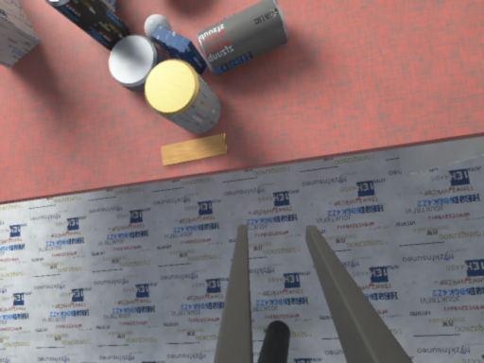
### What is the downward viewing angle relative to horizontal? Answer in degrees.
78°

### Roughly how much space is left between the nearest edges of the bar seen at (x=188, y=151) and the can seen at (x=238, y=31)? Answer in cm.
8.6 cm

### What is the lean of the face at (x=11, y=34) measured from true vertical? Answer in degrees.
0°

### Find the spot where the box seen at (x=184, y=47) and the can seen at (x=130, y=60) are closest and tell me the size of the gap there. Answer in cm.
1.4 cm

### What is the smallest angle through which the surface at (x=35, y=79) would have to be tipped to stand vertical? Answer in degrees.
90°

